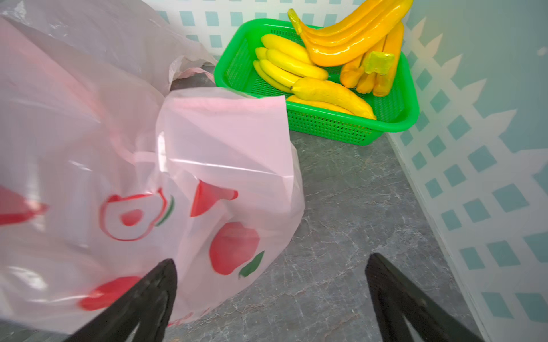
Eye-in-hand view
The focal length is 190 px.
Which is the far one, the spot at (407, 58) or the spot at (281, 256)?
the spot at (407, 58)
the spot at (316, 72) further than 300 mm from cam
yes
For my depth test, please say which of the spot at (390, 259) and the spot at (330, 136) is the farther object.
the spot at (330, 136)
